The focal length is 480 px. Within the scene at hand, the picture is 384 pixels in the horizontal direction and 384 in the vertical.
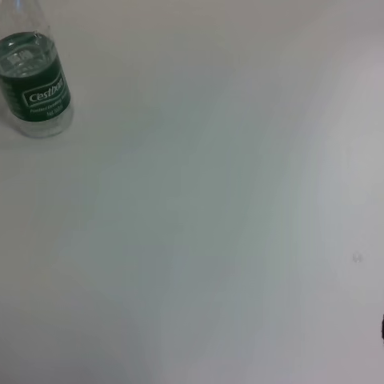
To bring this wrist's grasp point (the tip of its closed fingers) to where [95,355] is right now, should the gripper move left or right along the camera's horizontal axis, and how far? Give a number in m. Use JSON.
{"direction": "left", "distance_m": 0.069}

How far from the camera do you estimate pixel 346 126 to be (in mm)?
484

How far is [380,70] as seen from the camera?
535 millimetres

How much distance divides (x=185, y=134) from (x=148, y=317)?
0.628ft

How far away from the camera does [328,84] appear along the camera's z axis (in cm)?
52.1

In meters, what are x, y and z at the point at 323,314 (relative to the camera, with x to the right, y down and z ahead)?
(0.097, 0.092, 0.366)

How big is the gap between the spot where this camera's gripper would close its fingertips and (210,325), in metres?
0.248

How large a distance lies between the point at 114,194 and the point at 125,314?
11.5cm

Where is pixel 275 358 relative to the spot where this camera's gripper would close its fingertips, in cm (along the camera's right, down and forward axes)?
(5.9, 8.6, 22.5)

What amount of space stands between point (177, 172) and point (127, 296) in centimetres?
12.9

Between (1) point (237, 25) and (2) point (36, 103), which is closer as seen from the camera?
(2) point (36, 103)

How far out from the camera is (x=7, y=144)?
1.516 feet

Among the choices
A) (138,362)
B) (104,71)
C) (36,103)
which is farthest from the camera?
(104,71)

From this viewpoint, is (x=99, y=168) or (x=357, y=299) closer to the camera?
(x=357, y=299)

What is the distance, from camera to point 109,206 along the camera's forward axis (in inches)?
16.56

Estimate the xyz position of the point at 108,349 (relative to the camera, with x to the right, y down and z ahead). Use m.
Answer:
(-0.060, 0.113, 0.345)

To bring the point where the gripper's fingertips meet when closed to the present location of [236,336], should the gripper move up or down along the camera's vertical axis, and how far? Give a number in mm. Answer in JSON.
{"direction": "down", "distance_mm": 74}

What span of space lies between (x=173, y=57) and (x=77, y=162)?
0.589 feet

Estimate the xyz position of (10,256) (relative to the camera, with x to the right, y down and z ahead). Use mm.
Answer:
(-148, 52, 388)

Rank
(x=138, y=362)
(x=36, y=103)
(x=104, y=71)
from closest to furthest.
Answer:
(x=138, y=362) < (x=36, y=103) < (x=104, y=71)

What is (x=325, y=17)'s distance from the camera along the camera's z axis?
0.592m

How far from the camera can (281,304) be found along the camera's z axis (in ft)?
1.214

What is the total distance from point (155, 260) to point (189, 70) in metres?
0.239

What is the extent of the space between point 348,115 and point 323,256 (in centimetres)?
16.9

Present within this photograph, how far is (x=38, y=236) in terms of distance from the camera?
40.1 cm

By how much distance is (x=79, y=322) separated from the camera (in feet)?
1.172
